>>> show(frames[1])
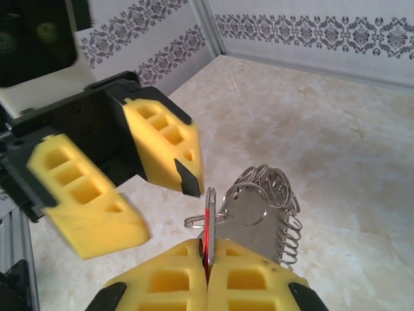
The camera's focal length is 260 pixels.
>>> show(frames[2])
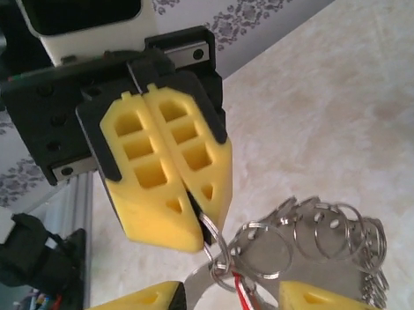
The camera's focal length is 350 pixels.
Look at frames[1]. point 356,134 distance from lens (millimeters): 417
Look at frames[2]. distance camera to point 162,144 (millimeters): 133
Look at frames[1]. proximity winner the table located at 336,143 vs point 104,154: point 104,154
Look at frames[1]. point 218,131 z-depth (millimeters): 561
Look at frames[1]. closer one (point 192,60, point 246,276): point 246,276
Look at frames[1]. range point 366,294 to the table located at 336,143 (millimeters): 228
